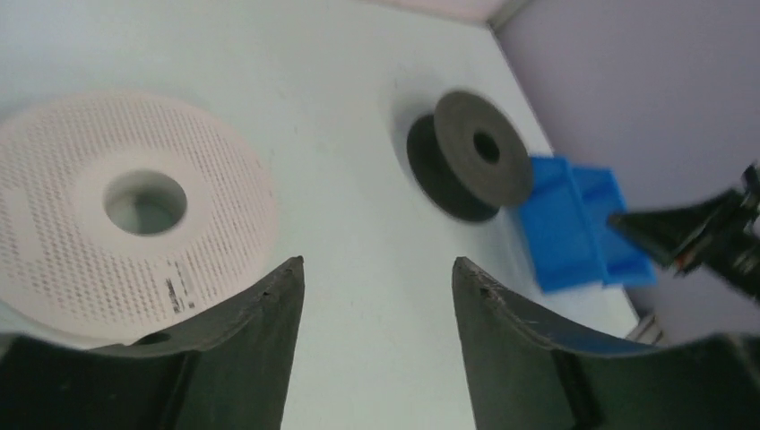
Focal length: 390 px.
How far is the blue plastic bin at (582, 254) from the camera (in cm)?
58.5
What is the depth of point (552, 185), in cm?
60.2
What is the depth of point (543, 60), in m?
0.86
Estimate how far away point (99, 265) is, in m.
0.26
